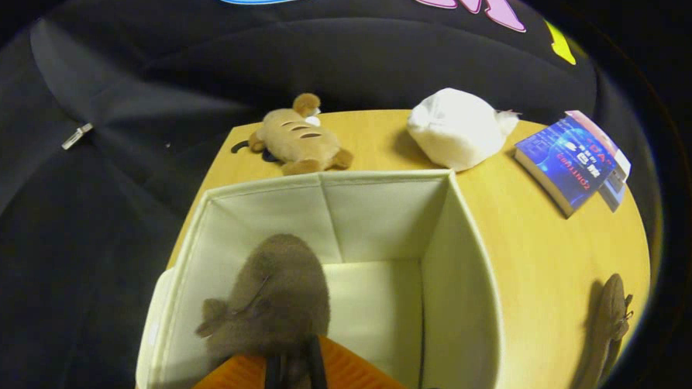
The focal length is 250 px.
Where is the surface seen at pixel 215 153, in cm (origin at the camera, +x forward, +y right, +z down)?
(67.5, -37.3, -15.2)

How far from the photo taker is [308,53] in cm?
48.7

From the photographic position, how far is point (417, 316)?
9.53 inches

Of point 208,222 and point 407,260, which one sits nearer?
point 208,222

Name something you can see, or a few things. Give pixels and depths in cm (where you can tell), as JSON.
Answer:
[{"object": "open cream fabric storage box", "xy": [380, 218], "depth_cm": 21.8}, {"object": "table", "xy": [535, 257]}]

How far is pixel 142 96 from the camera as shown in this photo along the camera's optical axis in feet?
1.57

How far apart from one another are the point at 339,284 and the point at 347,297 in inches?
0.78

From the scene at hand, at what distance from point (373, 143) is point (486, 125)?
0.21m

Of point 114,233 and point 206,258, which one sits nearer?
point 206,258

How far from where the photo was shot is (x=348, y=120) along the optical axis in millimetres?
541

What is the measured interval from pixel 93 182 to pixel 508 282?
2.955 ft

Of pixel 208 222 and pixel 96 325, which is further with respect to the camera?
pixel 96 325

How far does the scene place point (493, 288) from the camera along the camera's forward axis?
0.363 ft

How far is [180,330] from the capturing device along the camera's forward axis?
114 mm

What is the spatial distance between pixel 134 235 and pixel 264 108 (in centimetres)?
53.7

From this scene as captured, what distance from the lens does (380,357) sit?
0.21 meters

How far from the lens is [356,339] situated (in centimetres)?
23.3

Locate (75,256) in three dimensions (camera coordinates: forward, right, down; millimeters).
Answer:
(332, -647, 137)
